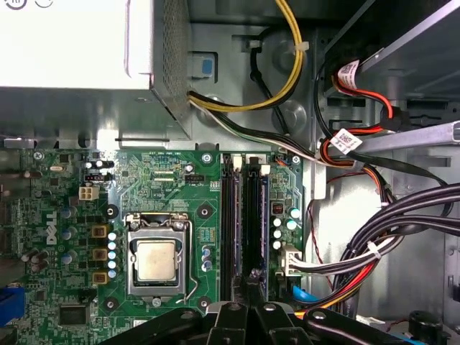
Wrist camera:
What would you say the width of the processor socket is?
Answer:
3.2 cm
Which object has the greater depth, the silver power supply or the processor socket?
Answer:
the processor socket
